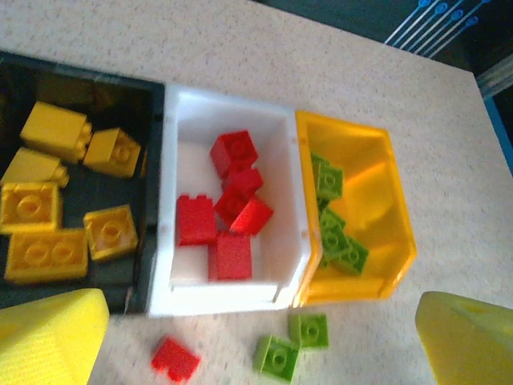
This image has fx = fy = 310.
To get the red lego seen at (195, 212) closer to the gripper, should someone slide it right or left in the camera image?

right

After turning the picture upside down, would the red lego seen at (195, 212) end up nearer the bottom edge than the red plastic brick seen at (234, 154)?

no

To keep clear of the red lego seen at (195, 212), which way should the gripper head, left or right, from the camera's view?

right

